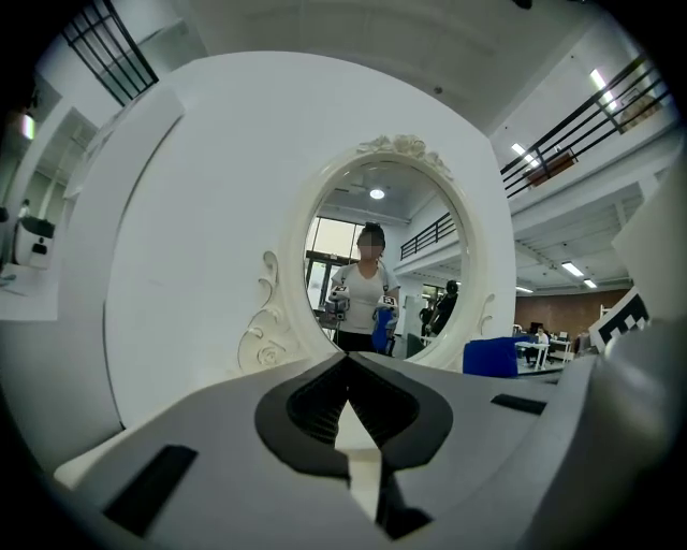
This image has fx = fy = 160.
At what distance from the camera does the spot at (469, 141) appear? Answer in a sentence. From the viewpoint of this photo, the spot at (469, 141) is 488 mm away.
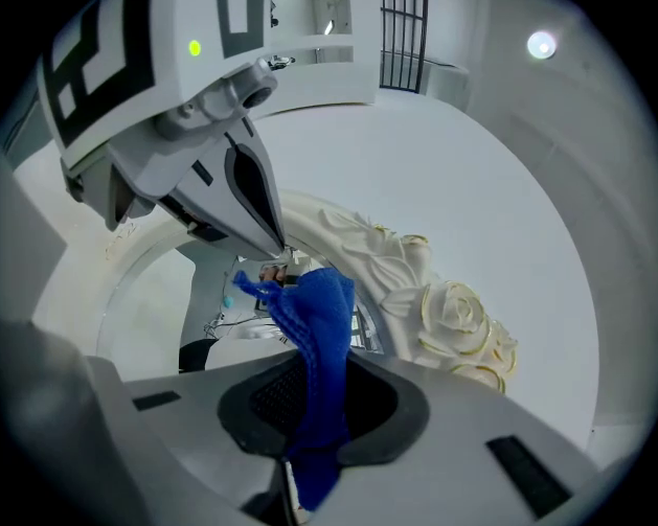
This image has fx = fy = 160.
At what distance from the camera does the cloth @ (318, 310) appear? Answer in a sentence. From the viewpoint of this photo, the cloth @ (318, 310) is 89 mm away.
